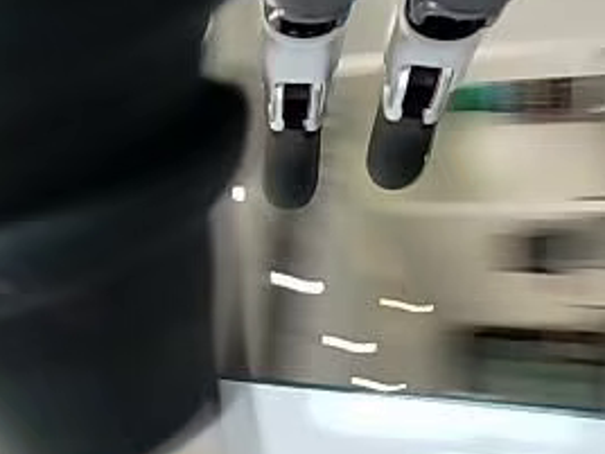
The distance between the camera and the point at (32, 247) comes out to 69mm.
The depth of the point at (170, 287) is 98mm.
As far as I can tell, the point at (190, 89) is 70mm from the camera.
Measured from the camera, the closer of the point at (147, 204) and the point at (46, 439) is the point at (147, 204).
